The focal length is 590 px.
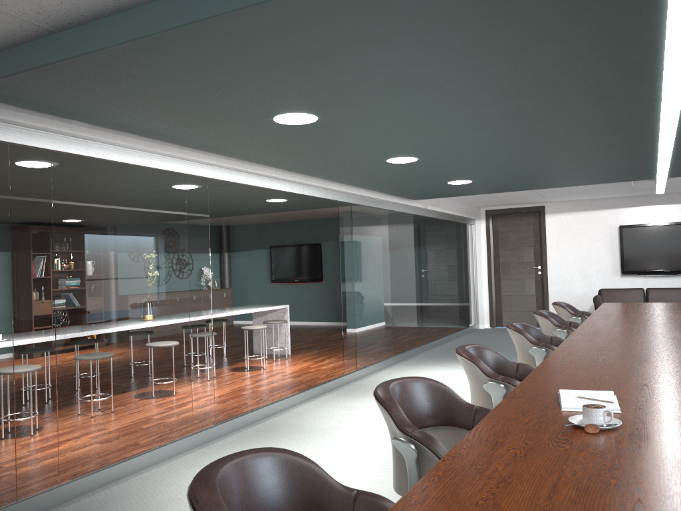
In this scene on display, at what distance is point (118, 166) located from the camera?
3.56 m

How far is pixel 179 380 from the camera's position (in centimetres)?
394

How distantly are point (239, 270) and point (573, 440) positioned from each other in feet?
39.7

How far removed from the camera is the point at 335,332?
35.7ft

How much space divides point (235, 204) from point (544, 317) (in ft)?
13.5

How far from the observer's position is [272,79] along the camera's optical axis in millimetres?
2590

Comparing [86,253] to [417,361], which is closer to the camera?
[86,253]

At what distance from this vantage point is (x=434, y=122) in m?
3.48

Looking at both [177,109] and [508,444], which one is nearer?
[508,444]

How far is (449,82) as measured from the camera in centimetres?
271

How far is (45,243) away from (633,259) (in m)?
8.97

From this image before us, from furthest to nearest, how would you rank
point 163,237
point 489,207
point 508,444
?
1. point 489,207
2. point 163,237
3. point 508,444

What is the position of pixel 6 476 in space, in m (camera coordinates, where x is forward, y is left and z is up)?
(2.87, 1.63, -1.07)

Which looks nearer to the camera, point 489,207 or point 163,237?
point 163,237

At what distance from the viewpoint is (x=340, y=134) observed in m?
3.70

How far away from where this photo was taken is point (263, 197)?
679 cm

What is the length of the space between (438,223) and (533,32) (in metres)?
6.79

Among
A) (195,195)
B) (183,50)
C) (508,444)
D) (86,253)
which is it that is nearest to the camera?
(508,444)

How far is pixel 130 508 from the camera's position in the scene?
9.95 feet

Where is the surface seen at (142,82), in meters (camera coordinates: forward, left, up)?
(2.57, 0.86, 0.75)

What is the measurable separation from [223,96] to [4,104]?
1.06m

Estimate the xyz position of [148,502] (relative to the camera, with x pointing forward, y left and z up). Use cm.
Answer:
(310, 101, -130)

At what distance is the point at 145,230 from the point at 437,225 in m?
5.81
